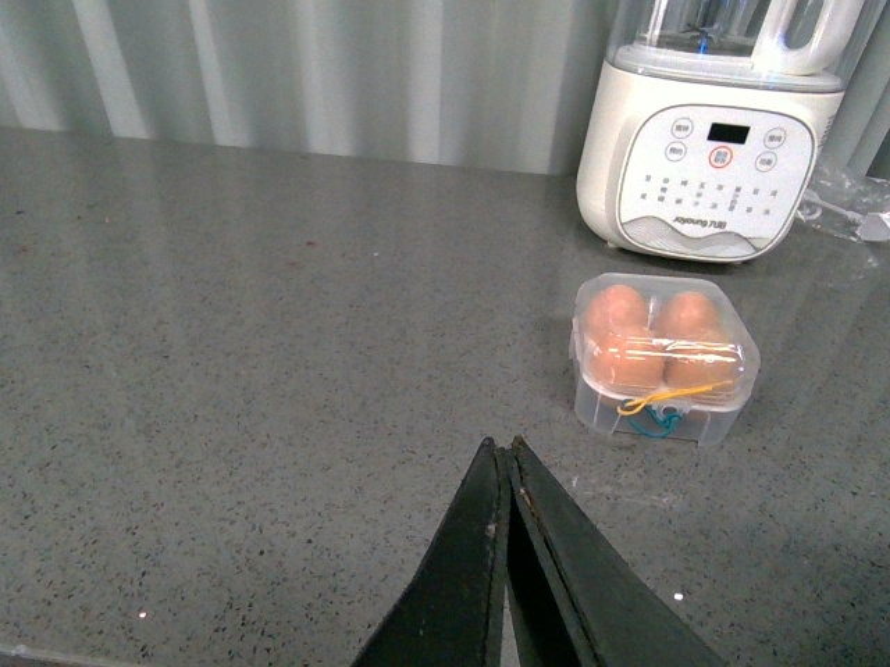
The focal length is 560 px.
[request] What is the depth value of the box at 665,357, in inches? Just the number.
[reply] 12.3
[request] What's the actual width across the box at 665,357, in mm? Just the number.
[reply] 107
